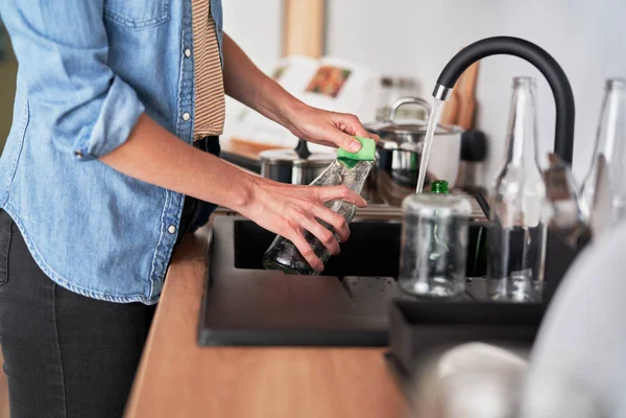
Q: Would you mind estimating how wide the clear glass bottle @ (x=519, y=207) is (metres)?
A: About 0.07 meters
Q: Determine whether the glass jar is wider than 0.05 meters. (yes/no)
A: Yes
Q: checking depth order, the clear glass bottle @ (x=519, y=207) or the pot lid @ (x=410, y=128) nearer the camera?
A: The clear glass bottle
Q: How long is the clear glass bottle @ (x=519, y=207) (metres)?
A: About 0.27 meters
Q: I'm about to grab the stainless steel pot @ (x=410, y=149). How wide is it (metres)?
A: About 0.18 meters
Q: Say which is nearer to the lens: the glass jar or the stainless steel pot @ (x=410, y=149).
A: The glass jar
Q: Tell me how long the glass jar is, end to end. (Unit: metres)
A: About 0.13 meters
